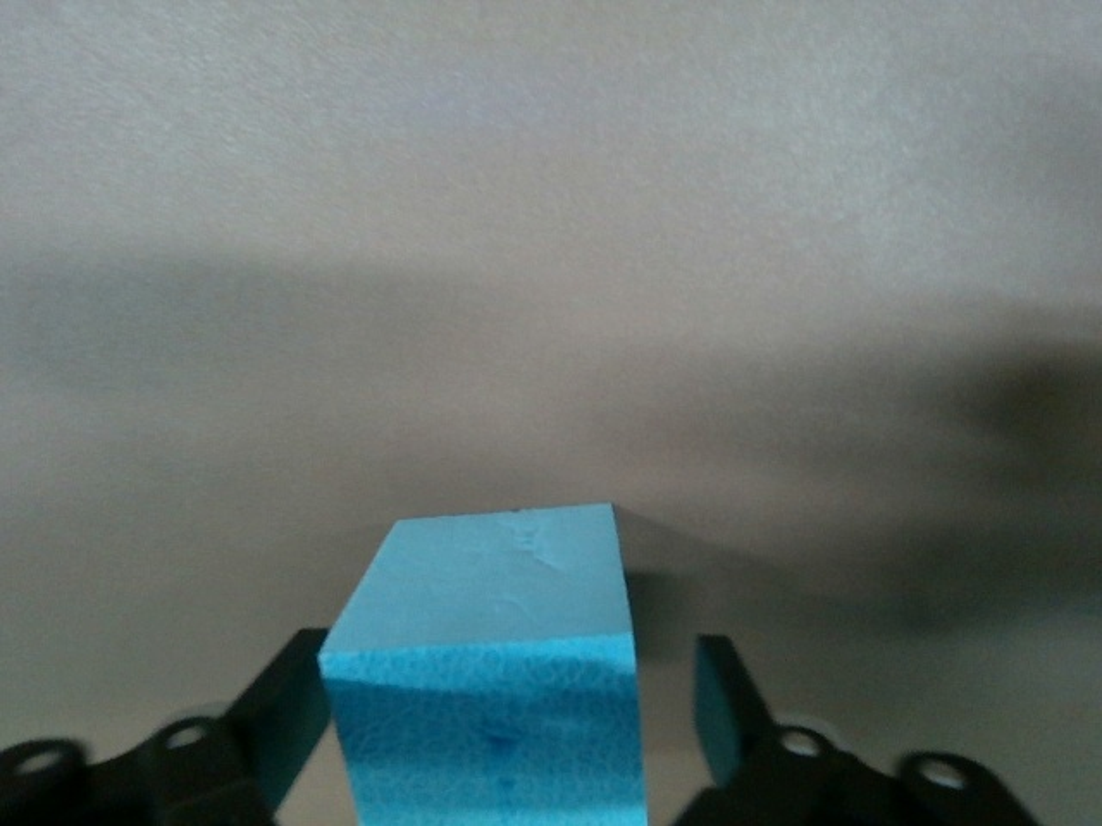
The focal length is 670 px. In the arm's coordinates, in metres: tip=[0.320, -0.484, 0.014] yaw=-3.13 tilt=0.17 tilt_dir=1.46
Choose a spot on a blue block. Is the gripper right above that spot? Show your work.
Blue block: pixel (491, 690)
Going straight down, the gripper lands at: (514, 672)
Offset right in the image ≈ 0.000 m
Offset up in the image ≈ 0.027 m, after correcting for the viewing angle (in raw pixels, the point is below the landing spot)
Image right, in the arm's axes = (cos(yaw), sin(yaw)) = (cos(-3.13), sin(-3.13)) = (-1.000, -0.012)
Image up, in the arm's axes = (-sin(yaw), cos(yaw)) = (0.012, -1.000)
Move = offset right * image right + offset up * image up = 0.000 * (-1.000, -0.012) + 0.027 * (0.012, -1.000) = (0.000, -0.027) m
Target = tip + move = (0.320, -0.484) + (0.000, -0.027) = (0.320, -0.511) m
Distance to move = sqrt(0.000^2 + (-0.027)^2) = 0.027 m
Lined up (within 0.02 m)? 0.027 >= 0.02, so no
